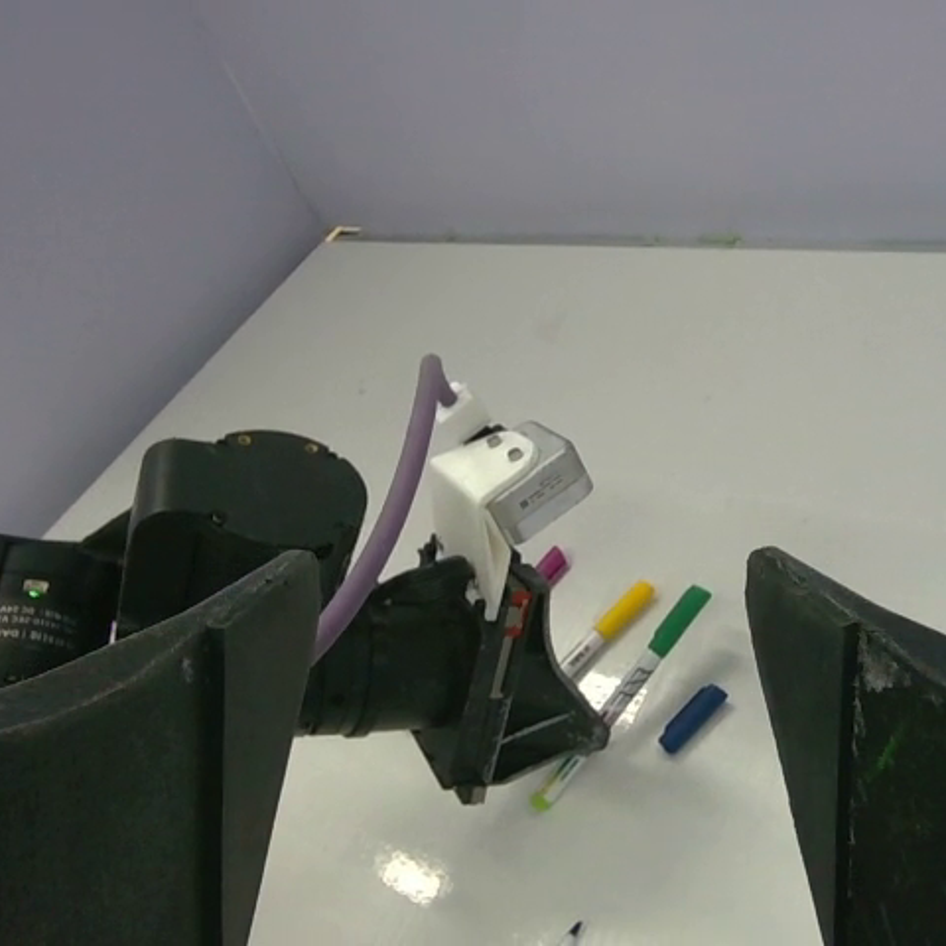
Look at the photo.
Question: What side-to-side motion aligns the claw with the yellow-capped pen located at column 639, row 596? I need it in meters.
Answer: 0.061 meters to the right

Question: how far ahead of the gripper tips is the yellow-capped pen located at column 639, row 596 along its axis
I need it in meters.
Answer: 0.150 meters

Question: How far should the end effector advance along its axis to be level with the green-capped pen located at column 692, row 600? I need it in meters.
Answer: 0.120 meters

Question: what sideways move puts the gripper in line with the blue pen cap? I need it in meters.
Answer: 0.088 meters to the right

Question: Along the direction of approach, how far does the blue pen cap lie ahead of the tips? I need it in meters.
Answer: 0.080 meters

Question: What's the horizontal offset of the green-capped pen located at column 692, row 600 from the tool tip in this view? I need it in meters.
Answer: 0.080 meters to the right

